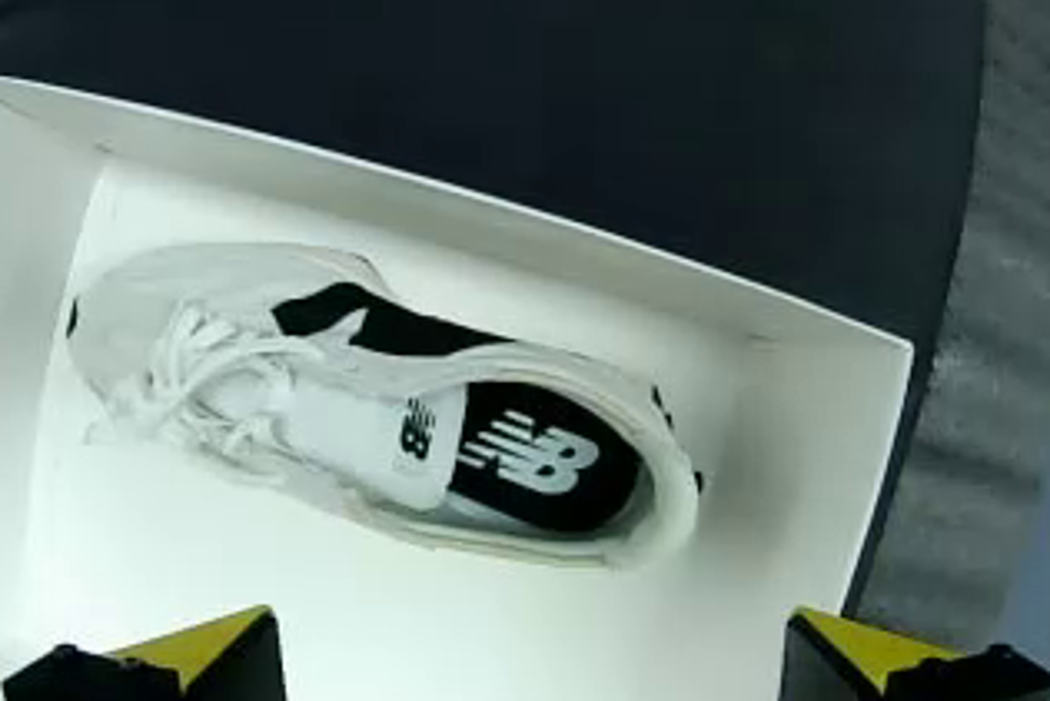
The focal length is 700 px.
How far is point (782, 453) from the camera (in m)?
0.287
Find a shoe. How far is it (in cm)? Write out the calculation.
Pixel: (270, 363)
Endpoints: (348, 512), (419, 315)
Span in pixels = √((419 − 348)² + (512 − 315)²) = 209 px
Actual span ≈ 8.3 cm
Depth = focal length × actual span / span in pixels = 700 × 8.3 / 209 = 27.8 cm
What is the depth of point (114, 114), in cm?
20.8
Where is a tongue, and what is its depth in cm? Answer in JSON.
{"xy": [390, 446], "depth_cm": 25.8}
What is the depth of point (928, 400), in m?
0.363
